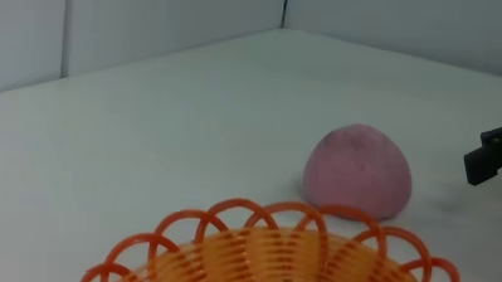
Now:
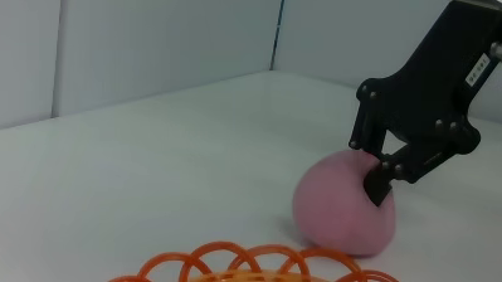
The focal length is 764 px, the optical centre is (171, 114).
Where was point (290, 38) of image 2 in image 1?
out of view
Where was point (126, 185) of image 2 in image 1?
[138, 145]
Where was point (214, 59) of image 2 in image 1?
[224, 18]
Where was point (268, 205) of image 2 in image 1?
[282, 164]
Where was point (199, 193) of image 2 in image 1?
[212, 152]
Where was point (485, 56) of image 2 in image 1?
moved
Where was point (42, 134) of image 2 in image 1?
[52, 94]
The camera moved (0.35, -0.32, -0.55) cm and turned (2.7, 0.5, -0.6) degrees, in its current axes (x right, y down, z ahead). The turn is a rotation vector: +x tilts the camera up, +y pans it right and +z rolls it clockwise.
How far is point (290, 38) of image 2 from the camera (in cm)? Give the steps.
Match in image 1: out of view, so can't triangulate
Estimated depth ~ 90.2 cm
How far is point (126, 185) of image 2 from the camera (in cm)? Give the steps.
Match in image 1: (138, 145)
Lens distortion: small
Corrected for the turn = (138, 145) rotated by (-2.7, -0.5, 0.6) degrees = (131, 181)
Parallax in x = 131 - 126 = 5 px, too small to triangulate
Estimated depth ~ 51.8 cm
